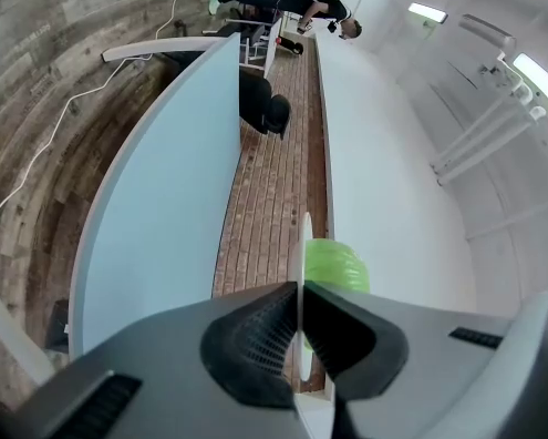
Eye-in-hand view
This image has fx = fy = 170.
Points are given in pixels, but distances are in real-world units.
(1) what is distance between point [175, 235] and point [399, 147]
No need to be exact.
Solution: 1.92m
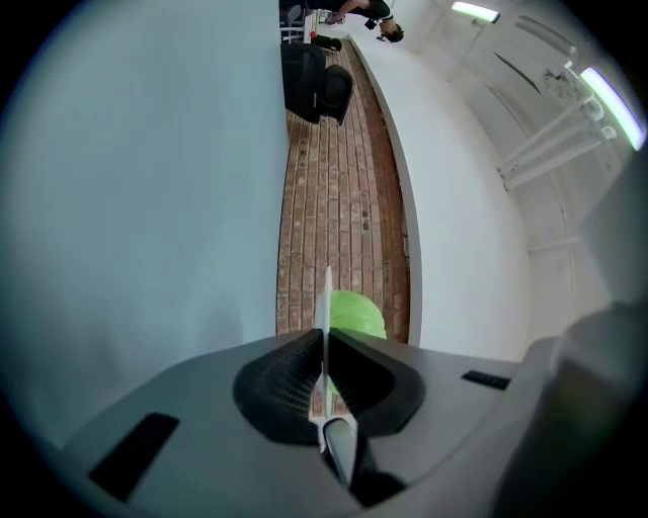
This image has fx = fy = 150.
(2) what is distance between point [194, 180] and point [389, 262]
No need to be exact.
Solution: 0.80m
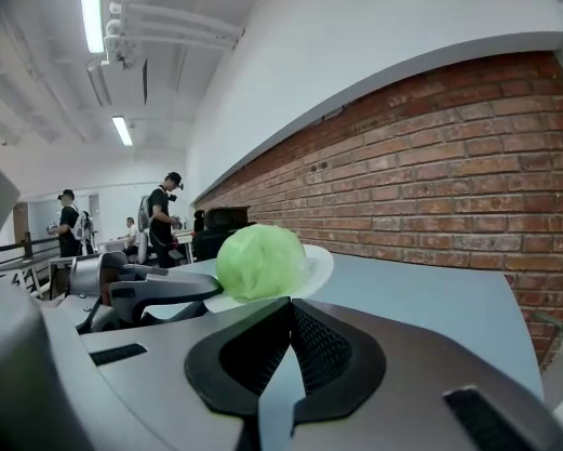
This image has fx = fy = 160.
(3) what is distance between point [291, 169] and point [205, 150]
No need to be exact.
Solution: 1.77m
